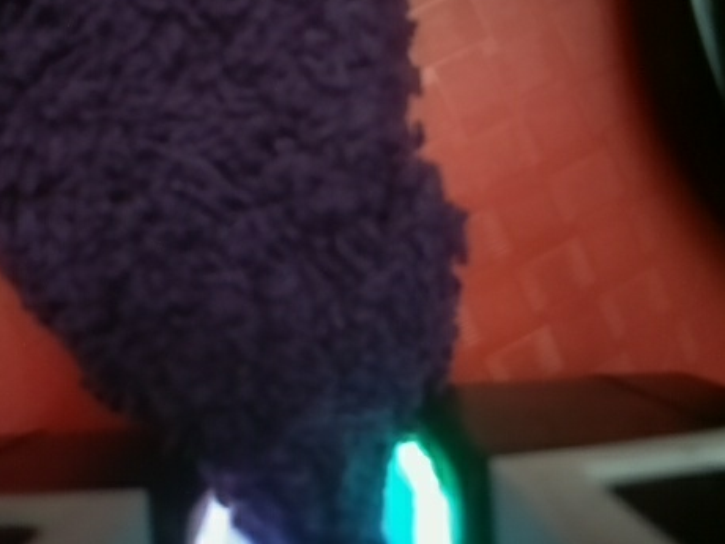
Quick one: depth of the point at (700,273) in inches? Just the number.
2.6
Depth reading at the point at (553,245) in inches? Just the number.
2.4
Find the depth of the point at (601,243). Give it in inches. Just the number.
2.5
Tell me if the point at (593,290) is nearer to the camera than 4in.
yes
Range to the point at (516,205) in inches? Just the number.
2.4
